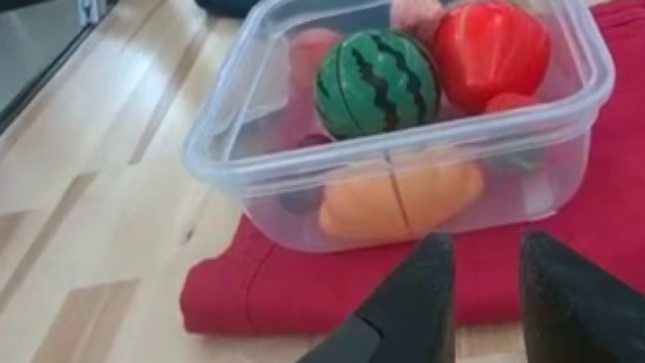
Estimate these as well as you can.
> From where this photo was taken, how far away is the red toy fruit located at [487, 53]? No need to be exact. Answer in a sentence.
The distance between the lens and the red toy fruit located at [487, 53] is 293 millimeters.
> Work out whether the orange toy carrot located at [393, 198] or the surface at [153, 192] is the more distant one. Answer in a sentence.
For the orange toy carrot located at [393, 198] versus the surface at [153, 192], the deeper object is the surface at [153, 192].
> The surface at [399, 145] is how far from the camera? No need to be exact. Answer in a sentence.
From the lens, the surface at [399, 145] is about 221 millimeters away.
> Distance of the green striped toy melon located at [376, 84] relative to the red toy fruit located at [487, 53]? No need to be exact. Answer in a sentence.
In the real scene, the red toy fruit located at [487, 53] and the green striped toy melon located at [376, 84] are separated by 57 millimeters, point to point.
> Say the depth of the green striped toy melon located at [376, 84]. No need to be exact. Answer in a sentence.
The green striped toy melon located at [376, 84] appears at a camera distance of 289 millimeters.
